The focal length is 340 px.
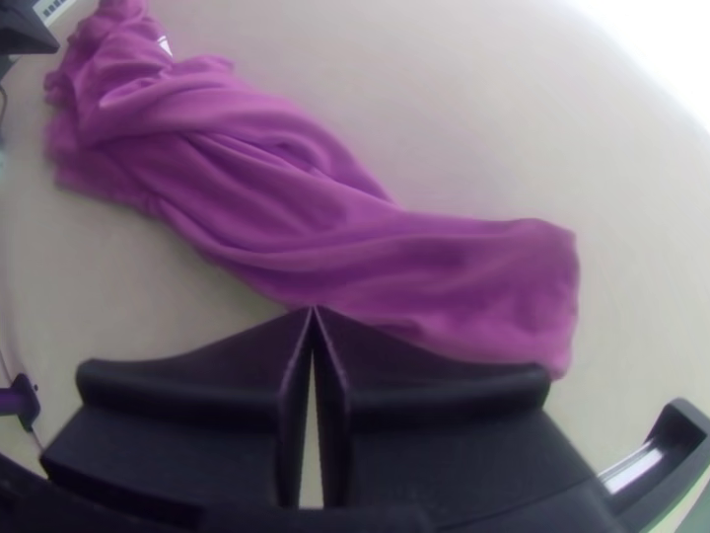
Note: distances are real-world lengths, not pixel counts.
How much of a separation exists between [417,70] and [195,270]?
8.72 inches

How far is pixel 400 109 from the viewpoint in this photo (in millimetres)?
223

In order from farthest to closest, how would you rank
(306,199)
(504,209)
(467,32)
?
(467,32) > (504,209) > (306,199)

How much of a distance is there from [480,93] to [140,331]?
12.10 inches

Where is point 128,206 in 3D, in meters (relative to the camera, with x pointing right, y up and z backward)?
(-0.177, 0.043, -0.220)

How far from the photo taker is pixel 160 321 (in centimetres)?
20.4

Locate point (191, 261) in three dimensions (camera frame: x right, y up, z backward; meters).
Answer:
(-0.109, 0.002, -0.210)

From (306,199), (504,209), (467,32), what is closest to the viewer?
(306,199)

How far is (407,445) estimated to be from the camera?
0.039 m

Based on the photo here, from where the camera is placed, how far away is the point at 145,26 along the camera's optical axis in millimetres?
227

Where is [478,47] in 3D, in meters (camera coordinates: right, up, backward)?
(0.112, 0.180, -0.231)

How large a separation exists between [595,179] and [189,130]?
29.2cm

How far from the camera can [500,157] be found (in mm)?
213

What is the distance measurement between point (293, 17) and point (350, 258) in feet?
0.801

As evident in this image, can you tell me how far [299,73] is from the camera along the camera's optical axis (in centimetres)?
23.3

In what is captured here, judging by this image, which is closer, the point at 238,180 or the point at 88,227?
the point at 238,180

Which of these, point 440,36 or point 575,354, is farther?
point 440,36

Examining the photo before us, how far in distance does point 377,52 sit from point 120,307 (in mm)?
283

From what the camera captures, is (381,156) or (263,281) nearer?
(263,281)

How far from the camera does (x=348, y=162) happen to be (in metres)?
0.197

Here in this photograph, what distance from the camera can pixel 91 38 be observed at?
233 mm

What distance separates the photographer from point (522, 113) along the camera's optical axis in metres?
0.218

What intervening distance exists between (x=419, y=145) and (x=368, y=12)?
151 millimetres
